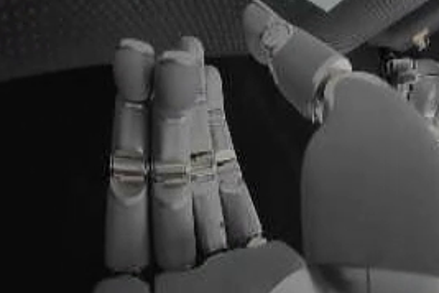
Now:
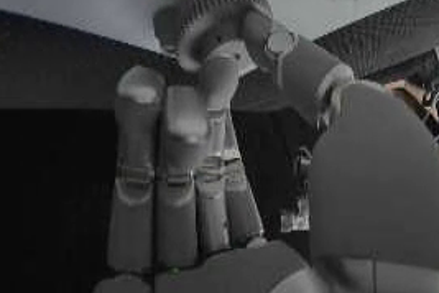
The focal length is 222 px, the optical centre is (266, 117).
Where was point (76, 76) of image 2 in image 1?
[219, 18]
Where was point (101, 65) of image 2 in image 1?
[242, 3]
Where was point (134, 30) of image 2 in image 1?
out of view
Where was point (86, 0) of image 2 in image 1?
out of view
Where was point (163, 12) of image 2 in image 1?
out of view
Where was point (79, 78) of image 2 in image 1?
[220, 19]
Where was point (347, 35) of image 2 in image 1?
out of view
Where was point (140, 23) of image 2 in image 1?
out of view
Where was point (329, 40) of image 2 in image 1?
out of view
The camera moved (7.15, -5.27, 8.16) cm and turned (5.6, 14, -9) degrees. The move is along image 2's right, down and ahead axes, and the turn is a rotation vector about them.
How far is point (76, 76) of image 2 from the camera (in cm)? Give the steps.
In image 1: (219, 18)
Lens distortion: too large to triangulate
Estimated depth ~ 15.7 cm
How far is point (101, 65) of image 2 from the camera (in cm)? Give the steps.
In image 1: (242, 3)
Lens distortion: too large to triangulate
Estimated depth ~ 15.9 cm
